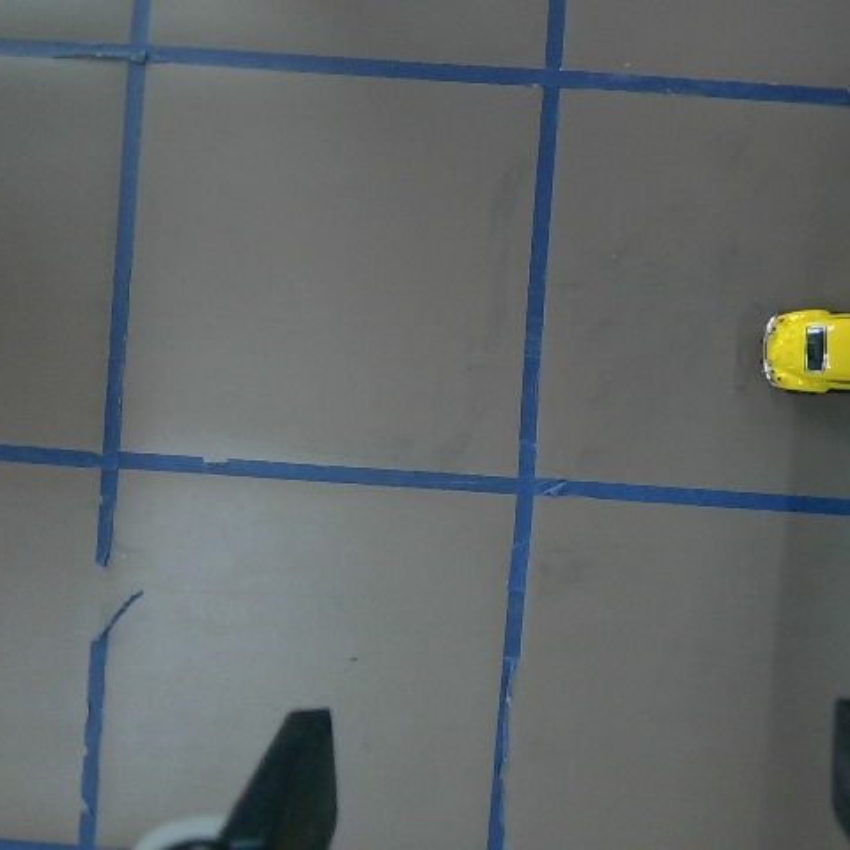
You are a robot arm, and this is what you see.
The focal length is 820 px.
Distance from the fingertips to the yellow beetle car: 35 cm.
